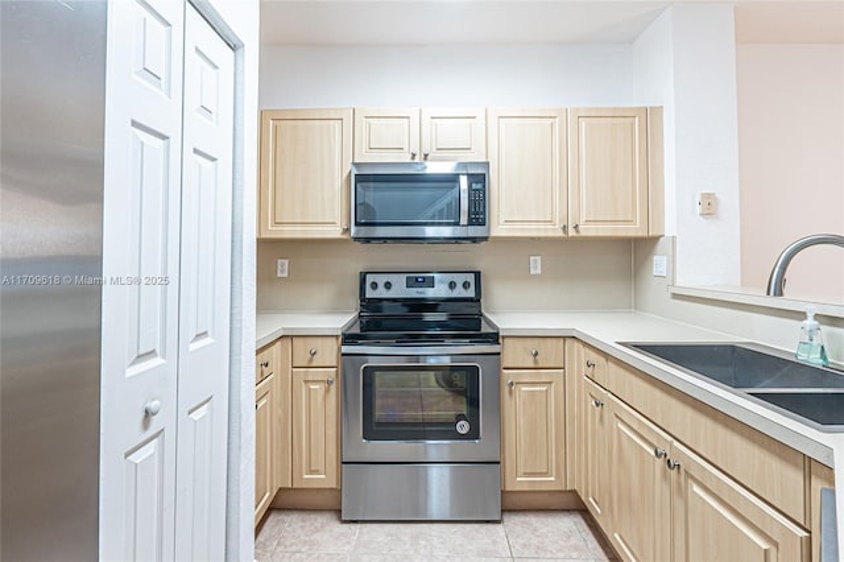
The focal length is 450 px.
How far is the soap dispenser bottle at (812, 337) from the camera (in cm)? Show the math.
Opposite edges: (812, 310), (801, 360)
True size ≈ 15.4 cm
Size in pixels = √((812 - 801)² + (360 - 310)²) = 51 px
Distance = focal length · true size / size in pixels = 450 · 15.4 / 51 = 135.9 cm
